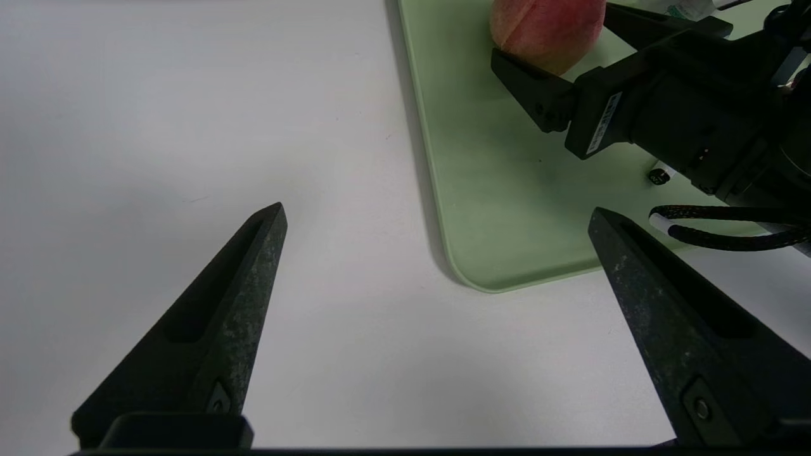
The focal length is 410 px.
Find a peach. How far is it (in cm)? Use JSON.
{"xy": [545, 30], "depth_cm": 24.4}
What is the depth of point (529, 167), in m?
0.299
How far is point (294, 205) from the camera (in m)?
0.263
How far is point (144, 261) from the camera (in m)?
0.242
